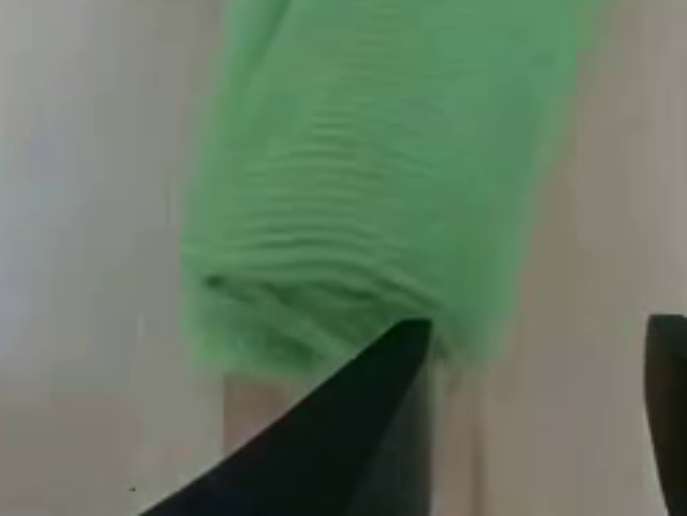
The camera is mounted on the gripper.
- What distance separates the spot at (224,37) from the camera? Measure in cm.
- 15.7 cm
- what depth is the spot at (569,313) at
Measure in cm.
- 16.9 cm
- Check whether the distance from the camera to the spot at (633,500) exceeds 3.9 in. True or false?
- True
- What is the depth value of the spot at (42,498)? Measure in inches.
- 5.9 in
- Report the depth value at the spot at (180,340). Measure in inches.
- 6.1 in
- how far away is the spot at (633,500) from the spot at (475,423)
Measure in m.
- 0.036 m
